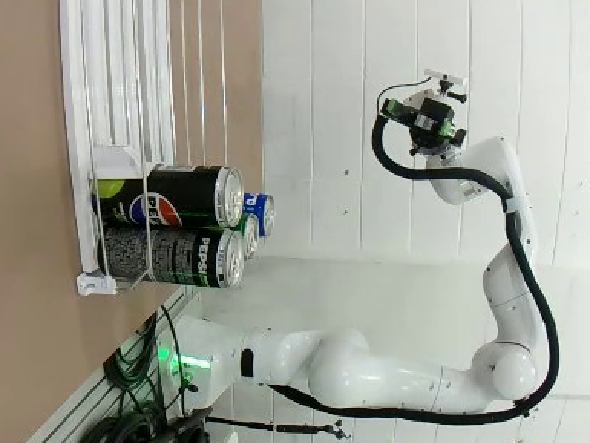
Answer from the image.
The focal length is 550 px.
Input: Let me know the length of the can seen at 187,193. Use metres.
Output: Around 0.135 metres, longest side.
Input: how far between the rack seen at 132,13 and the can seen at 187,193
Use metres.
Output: My estimate is 0.233 metres.
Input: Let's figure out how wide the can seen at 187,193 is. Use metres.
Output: Close to 0.054 metres.
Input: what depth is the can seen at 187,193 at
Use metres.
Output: 0.474 metres or so.
